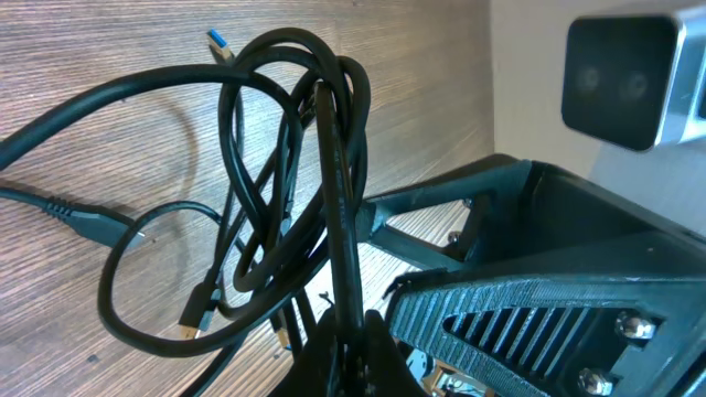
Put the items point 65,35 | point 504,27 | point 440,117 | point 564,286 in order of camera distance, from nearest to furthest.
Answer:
1. point 564,286
2. point 65,35
3. point 440,117
4. point 504,27

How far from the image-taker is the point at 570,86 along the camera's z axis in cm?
13.0

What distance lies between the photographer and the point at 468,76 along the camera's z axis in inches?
24.63

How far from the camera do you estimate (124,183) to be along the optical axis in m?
0.22

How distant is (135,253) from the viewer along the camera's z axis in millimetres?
234

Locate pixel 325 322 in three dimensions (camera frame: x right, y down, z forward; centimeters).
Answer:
(-0.6, 2.8, 8.1)

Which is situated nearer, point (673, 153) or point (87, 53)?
point (673, 153)

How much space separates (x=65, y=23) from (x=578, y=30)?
0.812 ft

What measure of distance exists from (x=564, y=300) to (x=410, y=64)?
0.43 metres

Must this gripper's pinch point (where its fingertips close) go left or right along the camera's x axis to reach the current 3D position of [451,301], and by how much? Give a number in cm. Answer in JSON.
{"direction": "right", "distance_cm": 2.7}

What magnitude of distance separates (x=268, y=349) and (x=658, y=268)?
0.32 m

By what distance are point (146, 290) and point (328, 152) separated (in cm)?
21.0

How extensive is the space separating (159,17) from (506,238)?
247 mm

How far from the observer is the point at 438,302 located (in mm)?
93

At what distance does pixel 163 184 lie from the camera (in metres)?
0.24

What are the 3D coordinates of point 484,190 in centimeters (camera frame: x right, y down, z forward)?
(5.6, -0.4, 15.3)

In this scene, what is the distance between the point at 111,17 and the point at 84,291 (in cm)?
16.5

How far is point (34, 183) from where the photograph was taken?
7.49 inches

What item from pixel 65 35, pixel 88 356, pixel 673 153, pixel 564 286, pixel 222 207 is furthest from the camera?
pixel 222 207

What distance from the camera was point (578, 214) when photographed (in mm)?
132

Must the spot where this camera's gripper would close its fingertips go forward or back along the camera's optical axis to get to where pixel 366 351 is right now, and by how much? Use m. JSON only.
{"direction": "back", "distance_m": 0.027}

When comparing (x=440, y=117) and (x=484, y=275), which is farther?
(x=440, y=117)

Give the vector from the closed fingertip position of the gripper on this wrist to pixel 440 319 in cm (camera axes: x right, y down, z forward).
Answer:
(2.4, -0.2, 0.0)

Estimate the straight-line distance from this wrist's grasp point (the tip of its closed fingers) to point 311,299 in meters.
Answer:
0.30

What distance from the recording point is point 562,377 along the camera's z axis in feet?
0.34

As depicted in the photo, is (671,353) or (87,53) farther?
(87,53)

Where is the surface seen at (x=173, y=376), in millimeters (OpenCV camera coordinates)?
(-134, 132, 264)
